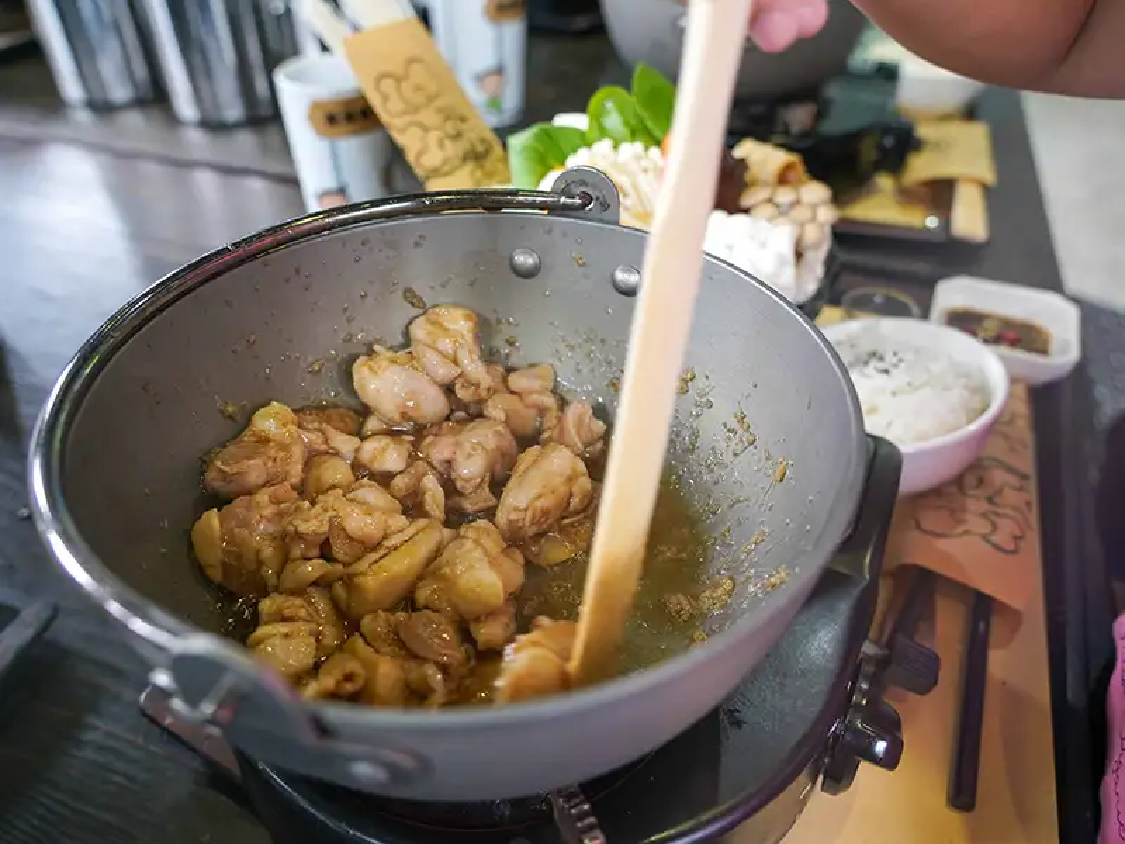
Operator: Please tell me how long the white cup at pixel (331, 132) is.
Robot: Approximately 96 millimetres.
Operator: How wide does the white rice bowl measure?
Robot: About 94 millimetres, judging by the image.
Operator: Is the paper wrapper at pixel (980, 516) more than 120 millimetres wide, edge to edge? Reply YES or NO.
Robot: NO
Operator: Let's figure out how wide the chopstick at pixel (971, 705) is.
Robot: 9 millimetres wide.
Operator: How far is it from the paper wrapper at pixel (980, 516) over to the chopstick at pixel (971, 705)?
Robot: My estimate is 110 millimetres.
